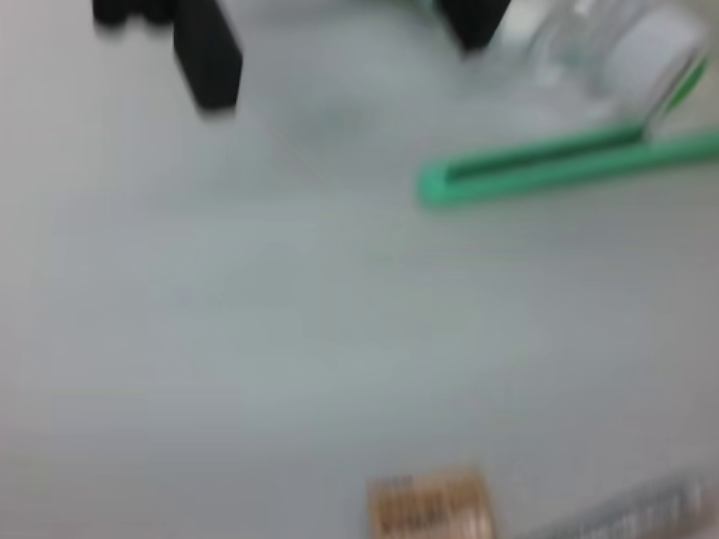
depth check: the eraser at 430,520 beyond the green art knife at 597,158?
no
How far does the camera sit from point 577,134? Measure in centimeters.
31.1
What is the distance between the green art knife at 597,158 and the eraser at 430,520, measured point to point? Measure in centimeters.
13.4
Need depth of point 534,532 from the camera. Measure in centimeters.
24.6
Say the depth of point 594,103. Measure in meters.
0.323
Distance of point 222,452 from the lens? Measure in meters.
0.268
